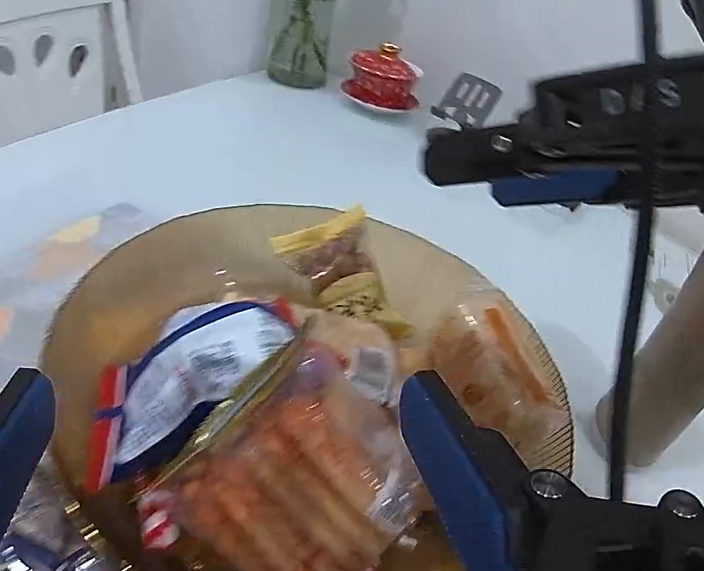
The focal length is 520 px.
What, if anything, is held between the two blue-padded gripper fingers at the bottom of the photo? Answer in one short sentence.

The gripper does not appear to be holding anything, as its fingers are open.

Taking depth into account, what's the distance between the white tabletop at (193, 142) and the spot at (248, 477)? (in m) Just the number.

0.473

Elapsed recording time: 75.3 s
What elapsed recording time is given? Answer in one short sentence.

The elapsed recording time is 75.3 s.

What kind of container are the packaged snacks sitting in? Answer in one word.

Bowl

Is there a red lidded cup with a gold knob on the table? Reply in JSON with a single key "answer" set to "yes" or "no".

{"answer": "yes"}

